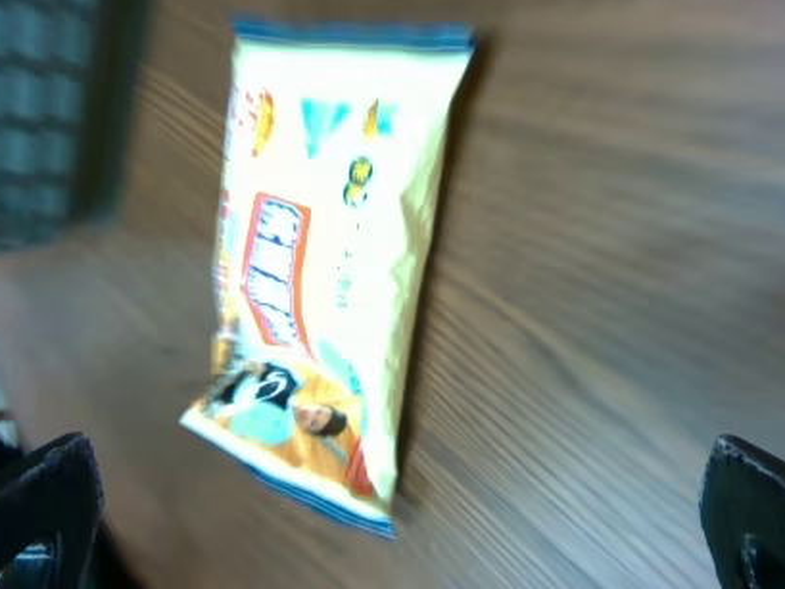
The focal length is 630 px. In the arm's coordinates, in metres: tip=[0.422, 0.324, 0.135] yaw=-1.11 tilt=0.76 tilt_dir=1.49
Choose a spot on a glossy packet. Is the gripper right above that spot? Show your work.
Glossy packet: pixel (340, 87)
Going straight down, the gripper lands at: (669, 329)
Offset right in the picture ≈ -0.119 m
Offset up in the picture ≈ 0.086 m
Picture right, in the arm's axes = (cos(yaw), sin(yaw)) = (cos(-1.11), sin(-1.11)) = (0.445, -0.896)
Picture up, in the arm's axes = (-sin(yaw), cos(yaw)) = (0.896, 0.445)
Move = offset right × picture right + offset up × picture up = -0.119 × (0.445, -0.896) + 0.086 × (0.896, 0.445) = (0.024, 0.145) m
New position = tip + move = (0.422, 0.324) + (0.024, 0.145) = (0.446, 0.469) m
Length of the move = √(0.024² + 0.145²) = 0.147 m
Lined up (within 0.02 m)? 0.147 ≥ 0.02, so no
